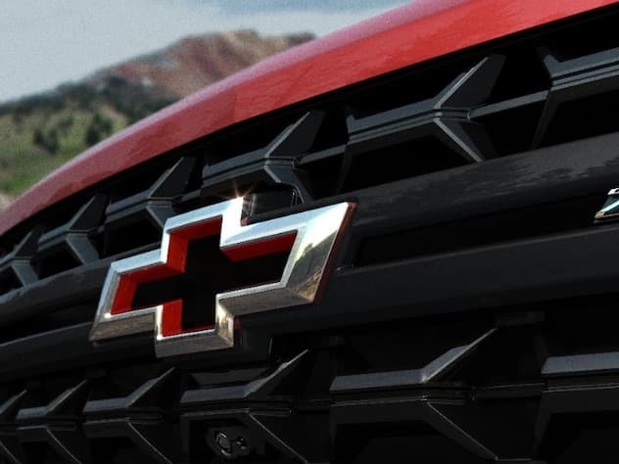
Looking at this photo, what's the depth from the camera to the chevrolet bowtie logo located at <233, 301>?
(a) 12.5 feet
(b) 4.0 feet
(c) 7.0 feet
b
